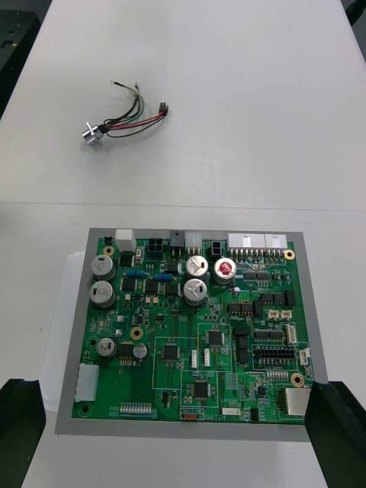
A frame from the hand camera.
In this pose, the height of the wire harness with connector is 0.9 inches.
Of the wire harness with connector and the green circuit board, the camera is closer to the green circuit board.
